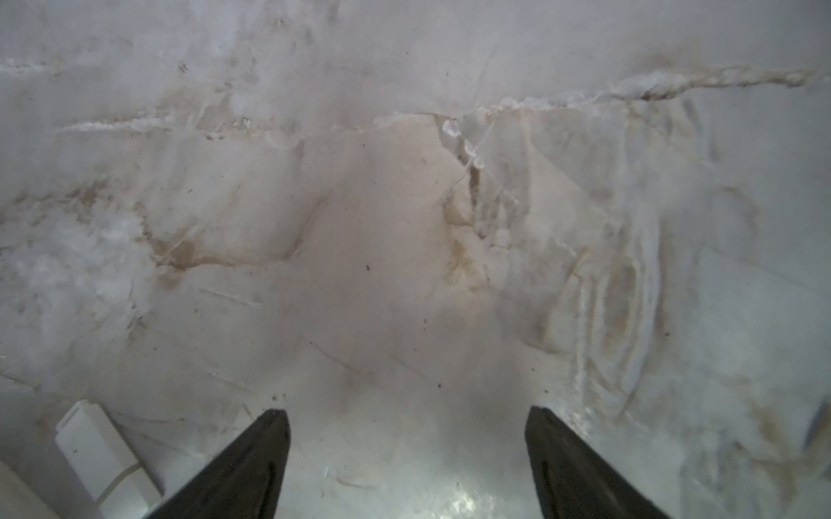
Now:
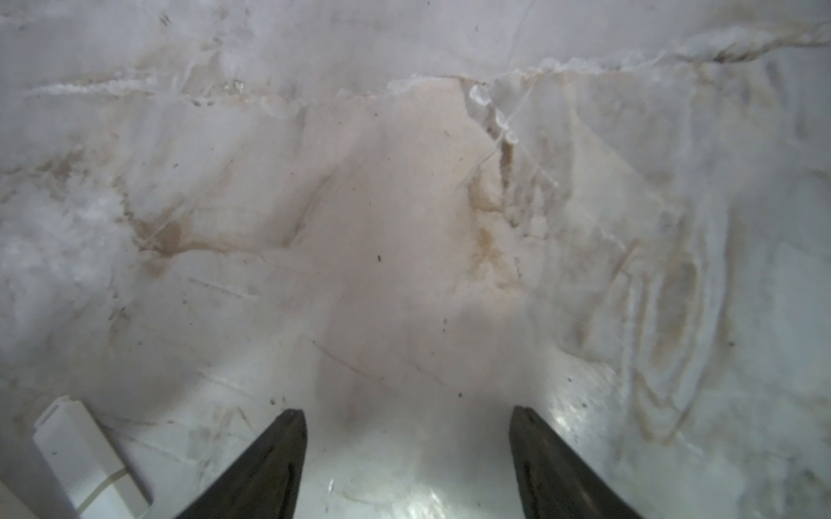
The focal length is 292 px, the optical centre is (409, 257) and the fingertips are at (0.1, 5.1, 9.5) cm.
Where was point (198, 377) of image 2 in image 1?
[207, 377]
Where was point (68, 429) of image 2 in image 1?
[87, 429]
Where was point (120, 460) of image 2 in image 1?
[135, 456]
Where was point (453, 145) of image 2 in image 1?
[430, 170]
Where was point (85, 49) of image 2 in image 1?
[112, 93]
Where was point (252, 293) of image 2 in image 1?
[257, 301]
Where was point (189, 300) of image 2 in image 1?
[200, 308]
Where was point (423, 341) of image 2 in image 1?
[407, 339]
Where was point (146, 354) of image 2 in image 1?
[160, 358]
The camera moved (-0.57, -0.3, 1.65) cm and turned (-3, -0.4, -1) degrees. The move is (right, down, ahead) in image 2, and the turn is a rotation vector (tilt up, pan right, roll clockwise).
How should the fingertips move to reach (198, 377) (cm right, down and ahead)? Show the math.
Same point in image 1: (207, 377)
Lens distortion: small
Corrected for the turn = (207, 377) rotated by (3, 0.4, 1) degrees = (212, 356)
Parallax in y = 356 - 377 = -21 px
Pixels from centre = 356 - 257 = 99 px
Depth = (focal length * move down - pixels from centre * move ahead) / parallax = (292 * (-0.3) - 99 * 1.65) / (-21) = (-87.6 - 163.35) / (-21) = -250.95 / (-21) = 11.9 cm
Right of the camera ≈ -8.6 cm
Down from the camera ≈ 4.6 cm
From the fingertips = (right, down, depth) - fingertips = (-8.6, 4.6, 11.9) - (0.1, 5.1, 9.5) = (-8.7, -0.5, 2.4) cm
Between the fingers? no
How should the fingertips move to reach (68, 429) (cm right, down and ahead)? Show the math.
Same point in image 1: (87, 429)
Lens distortion: small
Corrected for the turn = (87, 429) rotated by (3, 0.4, 1) degrees = (98, 402)
Parallax in x = 98 - 68 = 30 px
Pixels from centre = 98 - 409 = -311 px
Depth = (focal length * move right - pixels from centre * move ahead) / parallax = (292 * (-0.57) - (-311) * 1.65) / 30 = (-166.44 - (-513.15)) / 30 = 346.71 / 30 = 11.6 cm
Right of the camera ≈ -13.6 cm
Down from the camera ≈ 6.4 cm
From the fingertips = (right, down, depth) - fingertips = (-13.6, 6.4, 11.6) - (0.1, 5.1, 9.5) = (-13.7, 1.3, 2.1) cm
Between the fingers? no
